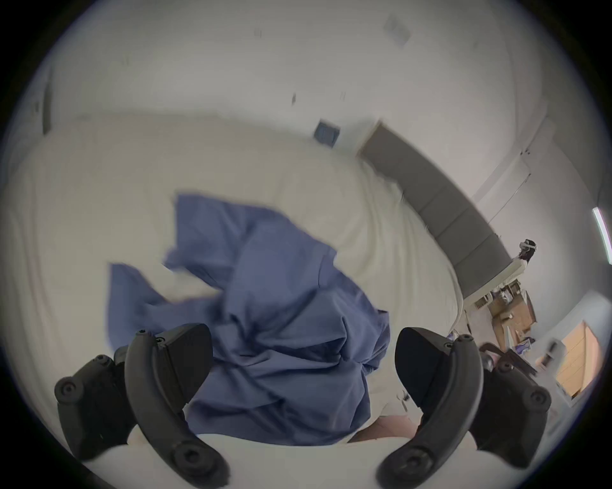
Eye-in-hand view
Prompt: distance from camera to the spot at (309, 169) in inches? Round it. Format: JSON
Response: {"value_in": 24}

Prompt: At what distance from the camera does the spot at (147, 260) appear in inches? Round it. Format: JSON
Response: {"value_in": 8}

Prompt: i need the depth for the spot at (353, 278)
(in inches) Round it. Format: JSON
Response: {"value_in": 15}

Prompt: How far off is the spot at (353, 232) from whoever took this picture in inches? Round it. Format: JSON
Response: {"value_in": 19}

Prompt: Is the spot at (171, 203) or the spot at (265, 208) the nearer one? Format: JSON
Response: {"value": "spot at (171, 203)"}

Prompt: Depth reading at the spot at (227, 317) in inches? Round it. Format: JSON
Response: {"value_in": 8}

